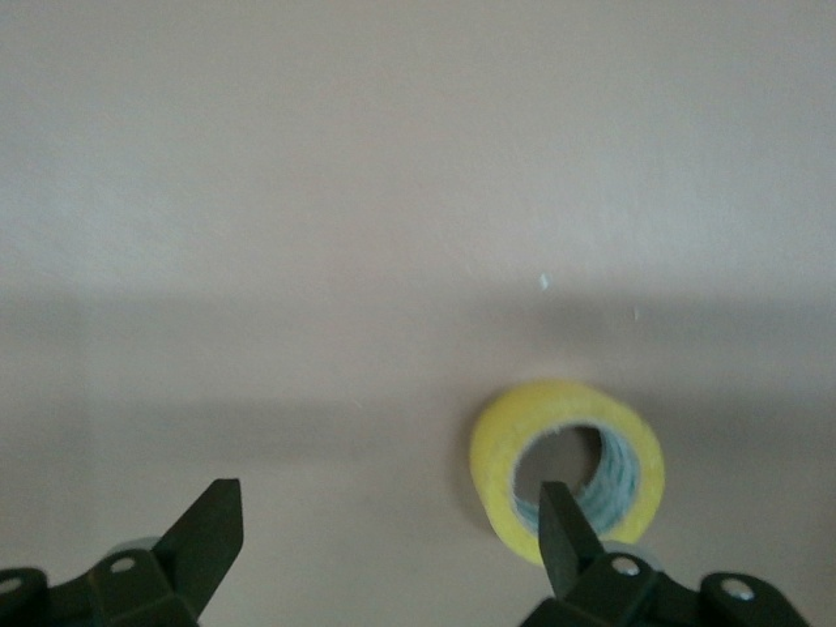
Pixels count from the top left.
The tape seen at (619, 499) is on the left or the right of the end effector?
Looks like right.

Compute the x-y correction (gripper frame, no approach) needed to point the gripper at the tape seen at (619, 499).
Shift 133 millimeters to the right and 63 millimeters down.

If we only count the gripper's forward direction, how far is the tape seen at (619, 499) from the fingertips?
Something like 145 millimeters.

